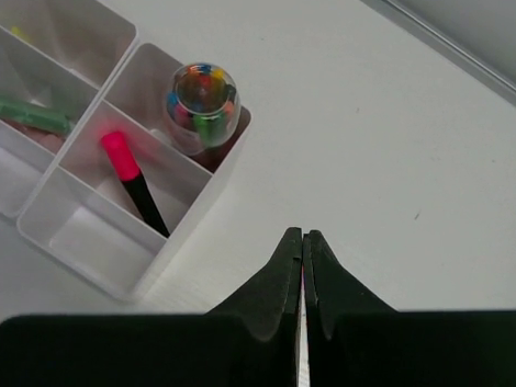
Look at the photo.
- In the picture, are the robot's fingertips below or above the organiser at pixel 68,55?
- In the picture, the robot's fingertips are below the organiser at pixel 68,55.
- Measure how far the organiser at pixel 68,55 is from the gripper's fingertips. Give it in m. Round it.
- About 0.35 m from the organiser at pixel 68,55.
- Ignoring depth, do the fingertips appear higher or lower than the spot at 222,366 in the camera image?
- In the camera image, the fingertips appear higher than the spot at 222,366.
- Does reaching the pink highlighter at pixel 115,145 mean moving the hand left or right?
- Hmm, left.
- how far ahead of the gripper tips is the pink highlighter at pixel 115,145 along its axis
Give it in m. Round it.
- That'd be 0.14 m.
